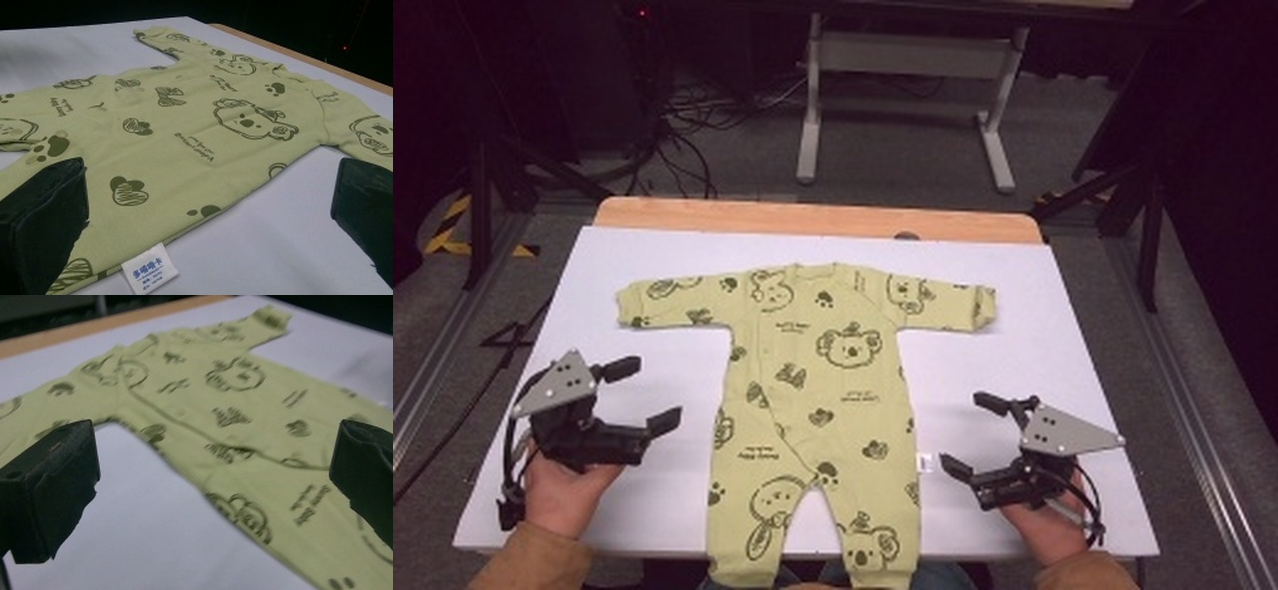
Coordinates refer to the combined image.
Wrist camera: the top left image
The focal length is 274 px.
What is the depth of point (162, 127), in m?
0.263
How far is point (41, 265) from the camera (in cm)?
6.5
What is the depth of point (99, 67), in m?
0.380
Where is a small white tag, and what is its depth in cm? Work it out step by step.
Position in the image: (150, 269)
Endpoints: (128, 282), (170, 258)
Span in pixels = sqrt((170 - 128)**2 + (282 - 258)**2) = 48 px
Real span ~ 2.5 cm
Depth = focal length * real span / span in pixels = 274 * 2.5 / 48 = 14.3 cm
